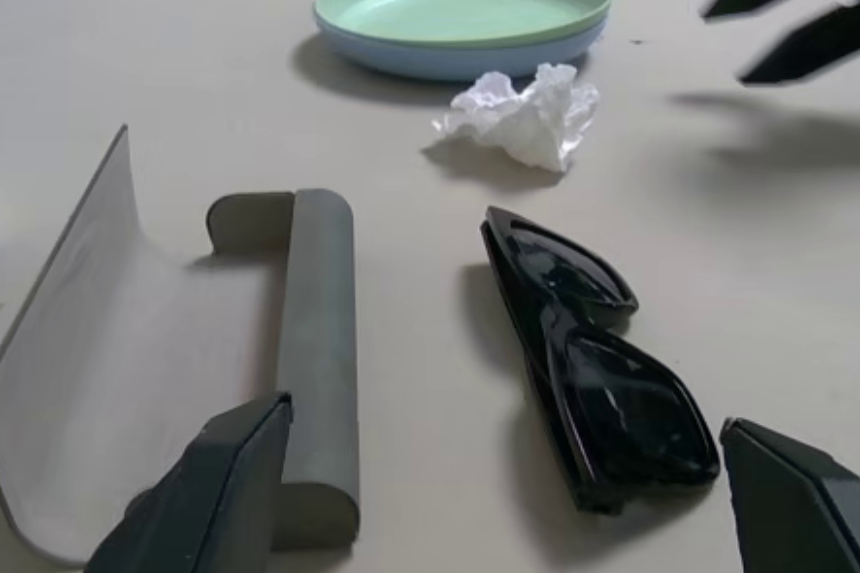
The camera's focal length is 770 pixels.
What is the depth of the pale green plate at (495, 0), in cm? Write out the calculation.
Real size ≈ 19.3 cm
Edge pixels: (317, 0), (610, 0)
Apparent size = 610 - 317 = 293 px
Distance from the camera = focal length · real size / apparent size = 770 · 19.3 / 293 = 50.7 cm
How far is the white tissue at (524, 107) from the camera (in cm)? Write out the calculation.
Real size ≈ 6.2 cm
Edge pixels: (468, 90), (587, 127)
Apparent size = √((587 - 468)² + (127 - 90)²) = 125 px
Distance from the camera = focal length · real size / apparent size = 770 · 6.2 / 125 = 38.2 cm
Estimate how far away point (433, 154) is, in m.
0.392
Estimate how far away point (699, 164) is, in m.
0.385
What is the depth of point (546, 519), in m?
0.219
